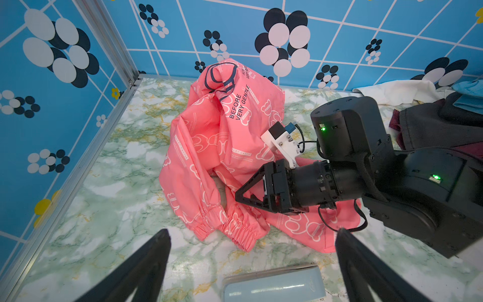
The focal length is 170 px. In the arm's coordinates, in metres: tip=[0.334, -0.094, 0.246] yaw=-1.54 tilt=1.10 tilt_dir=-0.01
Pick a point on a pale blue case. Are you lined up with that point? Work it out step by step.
Pale blue case: at (273, 286)
Spot straight below the gripper: (237, 261)
Offset right in the picture: about 0.046 m
Offset up in the picture: about -0.027 m
Picture right, in the arm's axes = (cos(yaw), sin(yaw)) = (cos(-1.54), sin(-1.54)) = (0.031, -1.000)
Picture up, in the arm's axes = (-sin(yaw), cos(yaw)) = (1.000, 0.031)
Move = offset right * picture right + offset up * picture up = 0.046 * (0.031, -1.000) + (-0.027) * (1.000, 0.031) = (-0.026, -0.047) m
Goal = tip + move = (0.334, -0.094) + (-0.026, -0.047) = (0.308, -0.141) m
Distance to move = sqrt((-0.026)^2 + (-0.047)^2) = 0.054 m
Lined up (within 0.02 m)? 0.054 >= 0.02, so no
